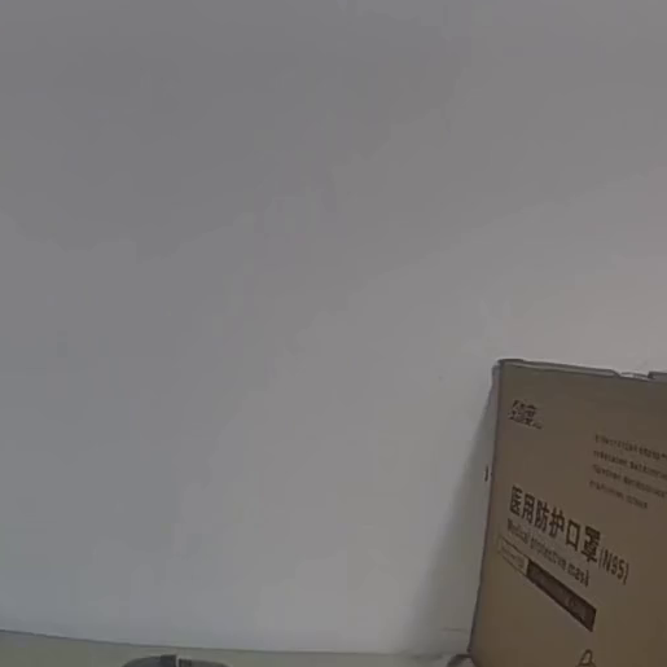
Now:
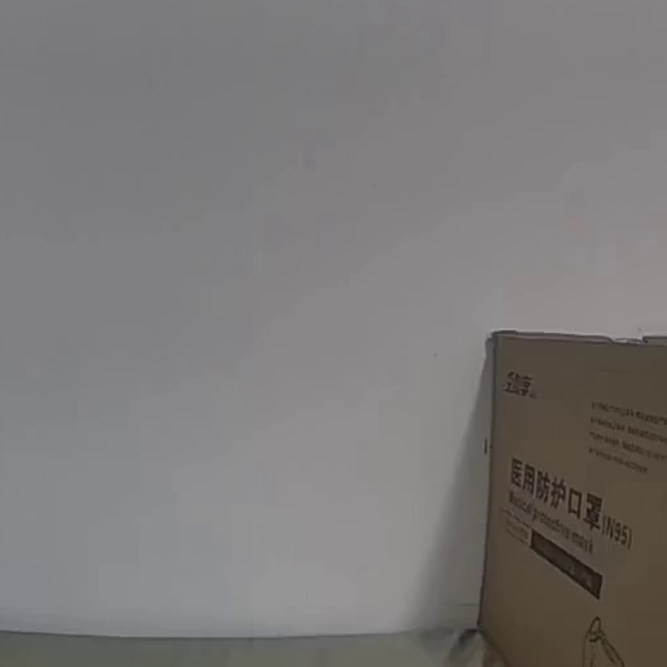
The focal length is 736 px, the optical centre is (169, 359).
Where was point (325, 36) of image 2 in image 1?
[350, 55]
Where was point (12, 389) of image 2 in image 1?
[18, 388]
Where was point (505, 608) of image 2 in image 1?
[497, 635]
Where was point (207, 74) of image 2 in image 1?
[231, 86]
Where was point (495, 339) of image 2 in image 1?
[501, 367]
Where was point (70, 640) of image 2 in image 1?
[61, 642]
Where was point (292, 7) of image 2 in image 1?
[319, 24]
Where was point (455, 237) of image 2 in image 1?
[468, 263]
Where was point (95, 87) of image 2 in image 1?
[118, 92]
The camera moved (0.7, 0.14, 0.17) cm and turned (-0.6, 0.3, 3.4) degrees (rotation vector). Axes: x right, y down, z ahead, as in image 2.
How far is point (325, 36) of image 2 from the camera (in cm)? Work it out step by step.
Match in image 1: (350, 55)
Lens distortion: too large to triangulate
Depth by eye ≈ 111.1 cm
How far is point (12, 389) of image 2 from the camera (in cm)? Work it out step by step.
Match in image 1: (18, 388)
Lens distortion: small
Without the rotation = (18, 388) rotated by (0.6, -0.3, -3.4) degrees = (16, 389)
Shift in x = 16 - 12 = 4 px, too small to triangulate
Depth by eye ≈ 116.5 cm
